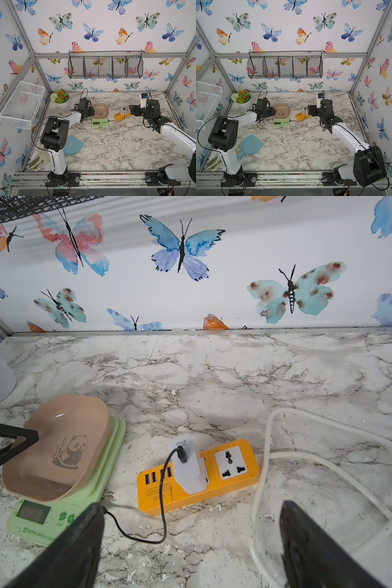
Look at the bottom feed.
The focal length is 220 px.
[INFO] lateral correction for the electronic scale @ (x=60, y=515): left
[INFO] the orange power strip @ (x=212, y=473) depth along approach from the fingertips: 5.7 inches
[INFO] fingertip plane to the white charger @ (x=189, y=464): 4.7 inches
